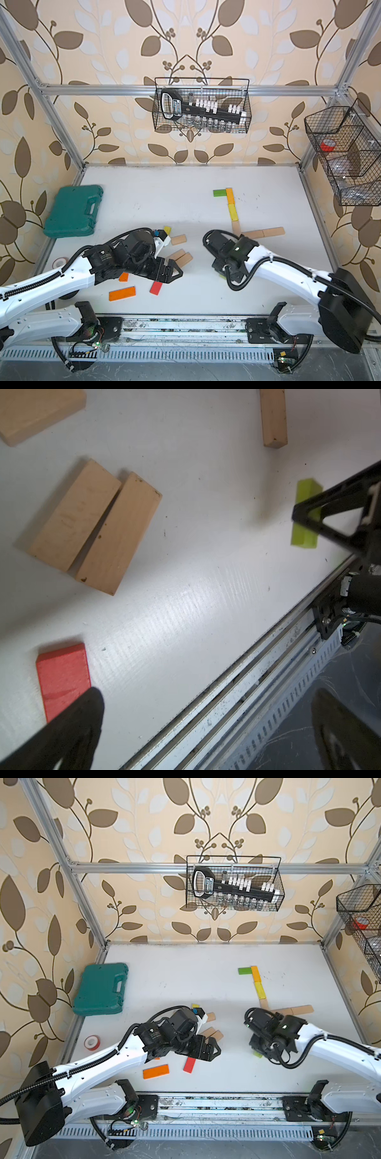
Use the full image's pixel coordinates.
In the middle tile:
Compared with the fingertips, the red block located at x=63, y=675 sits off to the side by 0.10 m left.
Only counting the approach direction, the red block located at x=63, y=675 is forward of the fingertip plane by 0.04 m.
